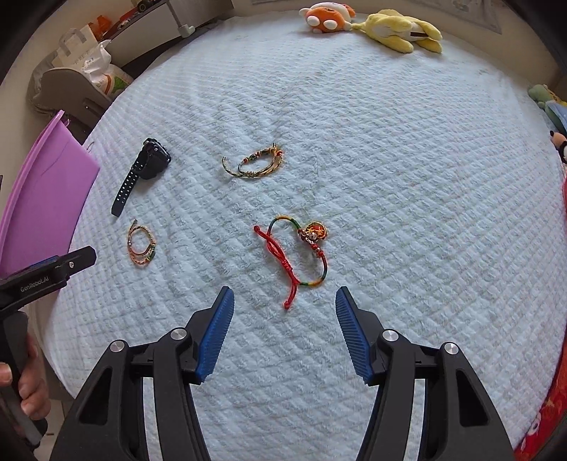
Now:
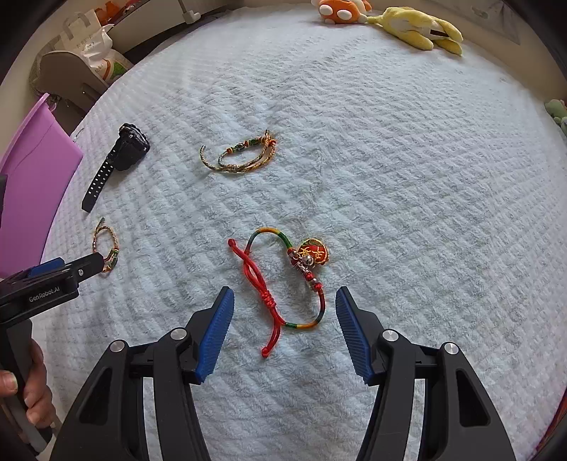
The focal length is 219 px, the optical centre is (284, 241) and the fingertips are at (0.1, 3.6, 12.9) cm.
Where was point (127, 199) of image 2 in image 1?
[158, 203]
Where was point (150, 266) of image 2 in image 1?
[188, 253]
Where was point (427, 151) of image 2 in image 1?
[401, 150]
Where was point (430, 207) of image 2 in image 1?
[403, 194]
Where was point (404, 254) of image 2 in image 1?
[382, 229]
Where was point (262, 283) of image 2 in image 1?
[281, 254]
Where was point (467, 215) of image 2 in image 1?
[434, 198]
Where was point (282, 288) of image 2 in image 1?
[296, 257]
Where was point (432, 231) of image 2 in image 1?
[405, 211]
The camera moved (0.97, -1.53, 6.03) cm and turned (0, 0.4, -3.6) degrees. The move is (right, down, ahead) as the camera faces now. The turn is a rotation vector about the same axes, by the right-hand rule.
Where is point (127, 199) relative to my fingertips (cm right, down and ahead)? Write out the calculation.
Match in image 1: (158, 203)
Lens distortion: too large to triangulate
Depth by eye ≈ 20.2 cm
Right of the camera ≈ -18.3 cm
Down from the camera ≈ -4.9 cm
From the fingertips = (right, down, depth) − fingertips = (-18.3, -4.9, 20.2) − (0.1, 3.6, 12.9) = (-18.4, -8.5, 7.3) cm
Would closing now pinch that exact spot? no
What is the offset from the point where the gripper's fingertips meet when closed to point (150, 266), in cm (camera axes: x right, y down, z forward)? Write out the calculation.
Match in image 1: (188, 253)
Lens distortion: too large to triangulate
Depth by eye ≈ 16.6 cm
Right of the camera ≈ -11.8 cm
Down from the camera ≈ 2.1 cm
From the fingertips = (right, down, depth) − fingertips = (-11.8, 2.1, 16.6) − (0.1, 3.6, 12.9) = (-11.9, -1.5, 3.7) cm
Would closing now pinch that exact spot? no
